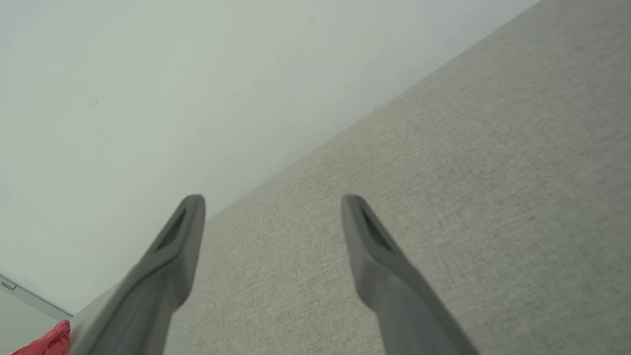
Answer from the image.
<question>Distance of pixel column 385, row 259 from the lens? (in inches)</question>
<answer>3.3 in.</answer>
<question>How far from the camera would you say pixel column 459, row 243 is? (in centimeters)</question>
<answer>23.0 cm.</answer>
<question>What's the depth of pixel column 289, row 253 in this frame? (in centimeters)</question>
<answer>32.2 cm.</answer>
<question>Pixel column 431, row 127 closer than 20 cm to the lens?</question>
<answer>No.</answer>
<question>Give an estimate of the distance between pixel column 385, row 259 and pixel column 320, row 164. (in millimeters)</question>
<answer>344 mm.</answer>
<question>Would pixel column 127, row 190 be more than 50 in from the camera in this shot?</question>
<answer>No.</answer>
